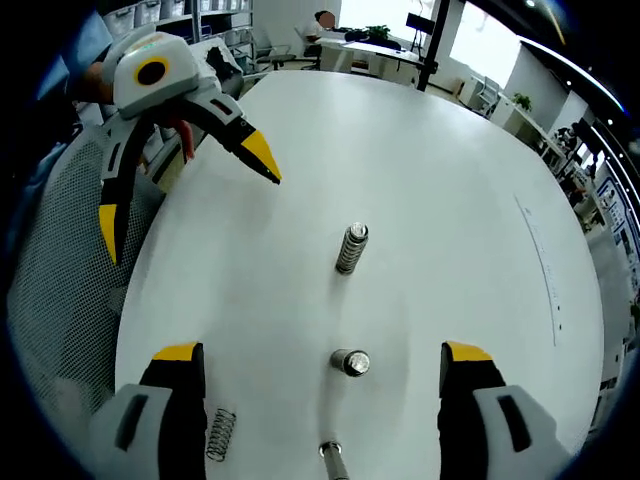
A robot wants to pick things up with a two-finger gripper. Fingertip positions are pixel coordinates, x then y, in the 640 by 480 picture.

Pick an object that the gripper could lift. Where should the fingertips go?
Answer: [[338, 387], [353, 335]]

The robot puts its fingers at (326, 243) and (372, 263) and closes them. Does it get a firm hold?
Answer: Yes

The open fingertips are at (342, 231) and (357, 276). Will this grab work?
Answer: Yes

